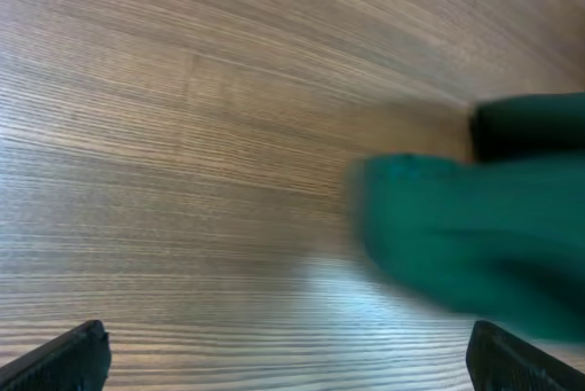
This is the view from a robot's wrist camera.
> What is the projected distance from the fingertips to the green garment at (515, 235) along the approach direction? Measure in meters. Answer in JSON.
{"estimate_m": 0.16}
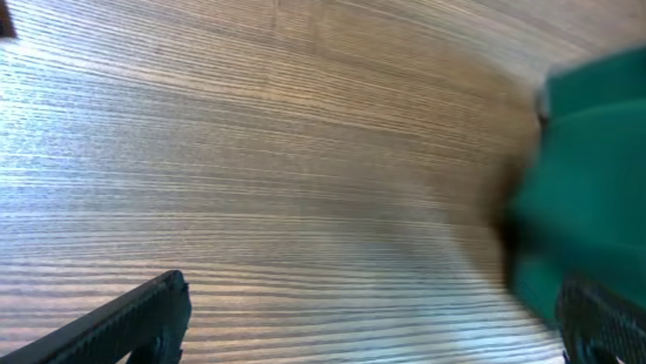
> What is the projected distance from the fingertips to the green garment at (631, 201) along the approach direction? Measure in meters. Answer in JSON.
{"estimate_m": 0.15}
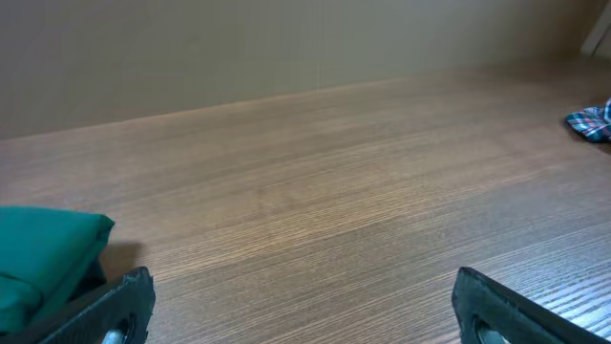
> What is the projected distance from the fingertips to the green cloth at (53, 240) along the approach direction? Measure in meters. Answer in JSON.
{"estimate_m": 0.12}
